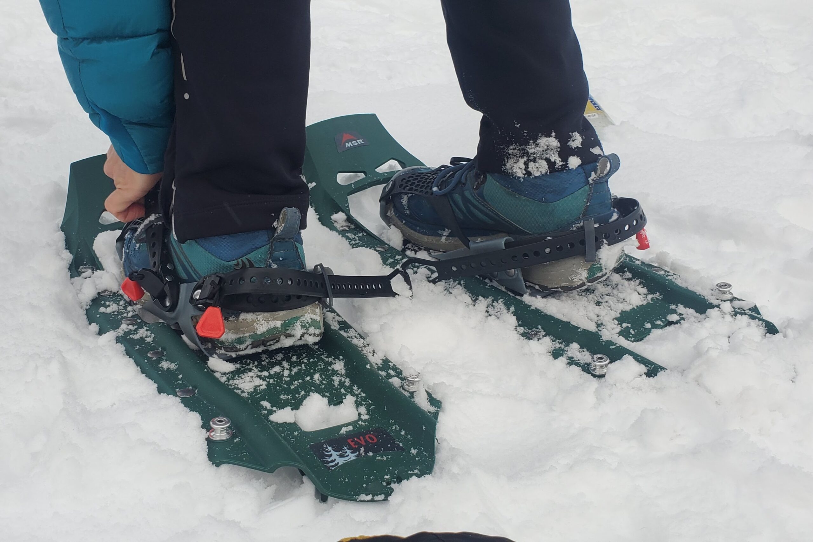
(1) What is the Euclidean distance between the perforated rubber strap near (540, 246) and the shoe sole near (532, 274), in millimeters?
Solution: ~48 millimeters
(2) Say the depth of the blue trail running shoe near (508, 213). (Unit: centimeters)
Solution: ~101.1 centimeters
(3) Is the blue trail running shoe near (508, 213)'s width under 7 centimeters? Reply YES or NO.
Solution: NO
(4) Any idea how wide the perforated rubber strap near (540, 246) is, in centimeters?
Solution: ~2.4 centimeters
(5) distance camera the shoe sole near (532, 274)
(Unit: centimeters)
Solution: ~102.5 centimeters
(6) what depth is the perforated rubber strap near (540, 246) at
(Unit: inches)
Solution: ~38.8 inches
